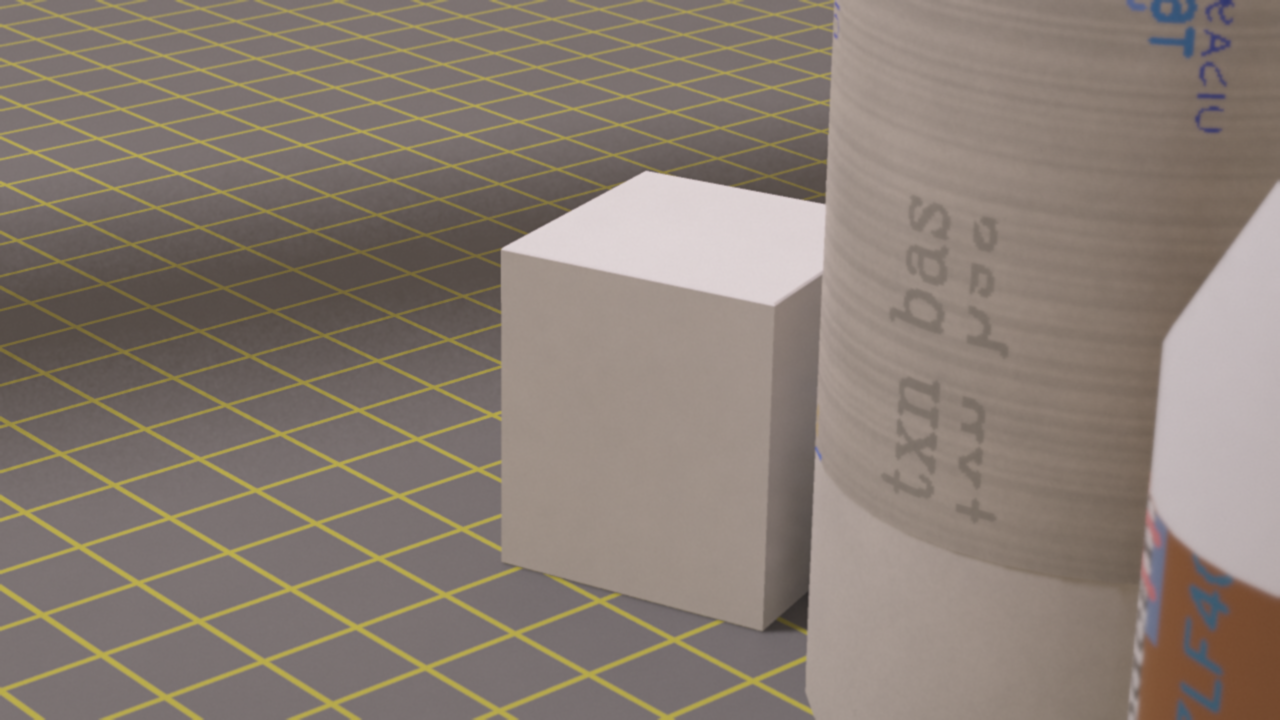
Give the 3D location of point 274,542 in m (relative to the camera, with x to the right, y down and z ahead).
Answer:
(-0.061, 0.031, 0.467)

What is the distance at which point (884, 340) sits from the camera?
0.376m

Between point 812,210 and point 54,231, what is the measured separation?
0.218 meters

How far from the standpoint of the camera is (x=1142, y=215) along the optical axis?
34.9 centimetres

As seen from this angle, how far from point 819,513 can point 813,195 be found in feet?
0.809

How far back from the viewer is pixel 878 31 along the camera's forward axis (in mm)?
365

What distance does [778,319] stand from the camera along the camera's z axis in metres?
0.422

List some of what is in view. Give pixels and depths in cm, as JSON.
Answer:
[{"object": "block", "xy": [665, 396], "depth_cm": 43.4}]

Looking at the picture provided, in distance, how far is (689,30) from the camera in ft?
2.555

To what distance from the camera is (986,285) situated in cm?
36.1

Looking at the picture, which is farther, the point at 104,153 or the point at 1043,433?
the point at 104,153

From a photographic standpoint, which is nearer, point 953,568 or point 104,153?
point 953,568

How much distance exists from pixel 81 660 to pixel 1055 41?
0.595ft

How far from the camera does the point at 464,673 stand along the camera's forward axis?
1.396ft

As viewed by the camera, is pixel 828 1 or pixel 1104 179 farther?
pixel 828 1

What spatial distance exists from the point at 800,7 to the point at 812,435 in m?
0.380

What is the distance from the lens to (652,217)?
0.456 meters

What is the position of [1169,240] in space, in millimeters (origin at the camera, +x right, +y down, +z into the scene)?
(66, -15, 350)
